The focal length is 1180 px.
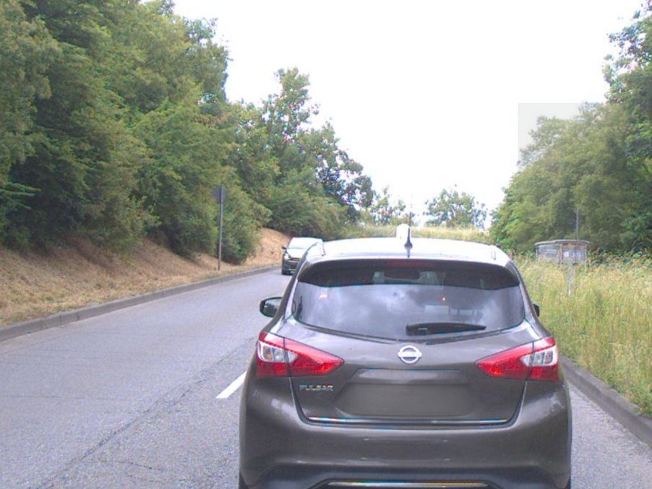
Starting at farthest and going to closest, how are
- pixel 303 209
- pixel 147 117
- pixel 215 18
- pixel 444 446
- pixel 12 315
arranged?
pixel 303 209
pixel 215 18
pixel 147 117
pixel 12 315
pixel 444 446

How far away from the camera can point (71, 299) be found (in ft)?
74.1

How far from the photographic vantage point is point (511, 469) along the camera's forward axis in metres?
5.68

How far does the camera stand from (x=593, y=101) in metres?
47.3

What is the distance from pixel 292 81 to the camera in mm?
78977

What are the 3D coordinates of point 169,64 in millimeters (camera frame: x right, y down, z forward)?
(-5025, -5547, 38718)

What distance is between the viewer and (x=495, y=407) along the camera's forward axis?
5751mm

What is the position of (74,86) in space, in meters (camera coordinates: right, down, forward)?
(-5.24, -3.16, 25.27)

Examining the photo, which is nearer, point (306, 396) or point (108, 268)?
point (306, 396)

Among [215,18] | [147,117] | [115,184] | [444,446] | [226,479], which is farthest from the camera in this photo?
[215,18]

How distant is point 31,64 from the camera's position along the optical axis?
17.4 meters

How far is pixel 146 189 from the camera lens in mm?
33827

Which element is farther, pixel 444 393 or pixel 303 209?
pixel 303 209

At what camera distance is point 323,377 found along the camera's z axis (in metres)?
5.83

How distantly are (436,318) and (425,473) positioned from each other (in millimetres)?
740

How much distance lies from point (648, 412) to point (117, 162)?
2013 cm

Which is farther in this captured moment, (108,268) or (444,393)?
(108,268)

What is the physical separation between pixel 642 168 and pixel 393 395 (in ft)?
98.9

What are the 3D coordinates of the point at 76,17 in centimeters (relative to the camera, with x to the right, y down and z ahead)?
(-539, -470, 2622)

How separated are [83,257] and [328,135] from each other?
1922 inches

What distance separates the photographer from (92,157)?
92.1 feet

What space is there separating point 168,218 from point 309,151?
4306 centimetres

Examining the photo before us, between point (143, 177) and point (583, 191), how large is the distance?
53.1 feet
